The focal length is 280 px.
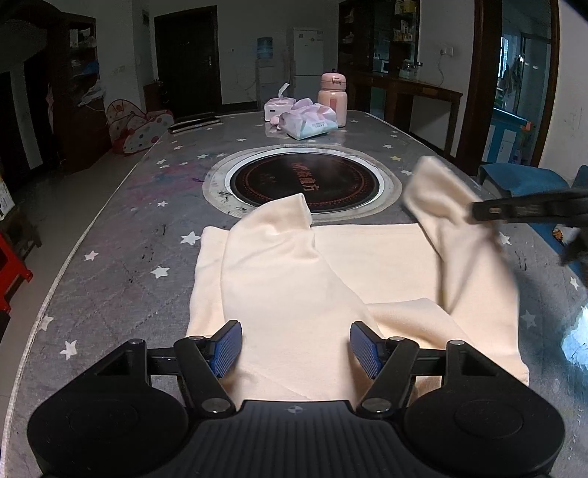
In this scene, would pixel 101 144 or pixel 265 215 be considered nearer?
pixel 265 215

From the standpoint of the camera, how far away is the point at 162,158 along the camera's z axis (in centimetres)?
55.9

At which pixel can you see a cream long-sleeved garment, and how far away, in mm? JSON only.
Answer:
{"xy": [294, 280], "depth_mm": 234}

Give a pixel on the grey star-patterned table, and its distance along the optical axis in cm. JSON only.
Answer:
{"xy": [120, 228], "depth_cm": 33.1}

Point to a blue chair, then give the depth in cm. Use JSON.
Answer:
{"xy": [525, 184], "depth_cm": 86.8}

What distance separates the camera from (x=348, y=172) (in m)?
0.463

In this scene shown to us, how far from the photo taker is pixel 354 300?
212mm

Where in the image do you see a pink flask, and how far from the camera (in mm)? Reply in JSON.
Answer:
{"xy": [332, 99], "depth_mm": 659}

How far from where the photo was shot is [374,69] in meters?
3.785

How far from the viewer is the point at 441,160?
541 mm

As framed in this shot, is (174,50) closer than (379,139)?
No

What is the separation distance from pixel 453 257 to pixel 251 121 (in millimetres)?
726

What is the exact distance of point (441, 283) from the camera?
0.773 ft

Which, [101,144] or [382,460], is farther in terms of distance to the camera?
[101,144]

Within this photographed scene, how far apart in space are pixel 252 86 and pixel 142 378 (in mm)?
4958

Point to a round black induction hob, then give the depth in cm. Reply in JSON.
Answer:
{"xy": [301, 182], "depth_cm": 43.0}

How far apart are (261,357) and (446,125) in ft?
9.190

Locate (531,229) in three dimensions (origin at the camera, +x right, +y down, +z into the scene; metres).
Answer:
(0.394, -0.025, 0.332)

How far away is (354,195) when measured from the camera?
39.4cm

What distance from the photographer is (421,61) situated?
2.251 m

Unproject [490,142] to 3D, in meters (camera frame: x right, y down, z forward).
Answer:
(2.103, -1.085, 2.292)

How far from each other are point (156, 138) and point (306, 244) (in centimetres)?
331.8
